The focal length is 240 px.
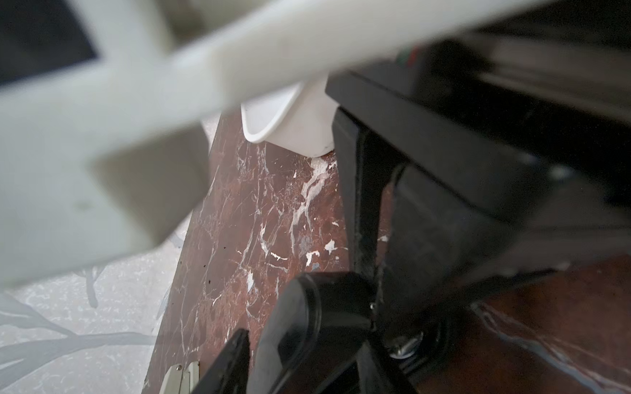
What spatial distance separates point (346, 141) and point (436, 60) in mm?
31

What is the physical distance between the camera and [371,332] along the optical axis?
8.8cm

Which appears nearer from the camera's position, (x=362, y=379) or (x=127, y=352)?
(x=362, y=379)

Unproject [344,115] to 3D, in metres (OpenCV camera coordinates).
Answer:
(0.008, -0.023, 0.075)

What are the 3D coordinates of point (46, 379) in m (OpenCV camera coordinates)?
(-0.504, 0.319, 0.419)

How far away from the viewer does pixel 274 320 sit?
9.8 cm

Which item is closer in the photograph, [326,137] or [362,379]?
[362,379]

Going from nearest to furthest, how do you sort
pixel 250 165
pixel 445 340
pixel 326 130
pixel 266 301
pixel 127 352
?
pixel 445 340 < pixel 326 130 < pixel 266 301 < pixel 250 165 < pixel 127 352

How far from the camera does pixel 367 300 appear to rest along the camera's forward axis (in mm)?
90

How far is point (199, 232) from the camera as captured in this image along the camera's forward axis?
47.4cm

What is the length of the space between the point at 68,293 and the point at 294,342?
2.026 ft

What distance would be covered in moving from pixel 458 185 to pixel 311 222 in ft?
0.56

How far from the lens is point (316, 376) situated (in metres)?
0.09

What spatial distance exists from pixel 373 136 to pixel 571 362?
0.10 meters

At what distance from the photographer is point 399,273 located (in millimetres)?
62

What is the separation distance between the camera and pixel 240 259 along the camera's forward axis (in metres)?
0.29

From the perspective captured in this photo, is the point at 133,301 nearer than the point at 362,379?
No

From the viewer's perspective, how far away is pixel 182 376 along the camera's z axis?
285 mm

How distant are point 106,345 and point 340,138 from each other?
0.67 meters

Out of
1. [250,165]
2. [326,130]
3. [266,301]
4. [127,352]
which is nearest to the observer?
[326,130]

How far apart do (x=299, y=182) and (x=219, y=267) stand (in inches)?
7.45

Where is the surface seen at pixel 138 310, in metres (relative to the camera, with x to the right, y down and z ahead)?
(-0.395, 0.238, 0.514)

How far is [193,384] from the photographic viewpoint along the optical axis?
281mm
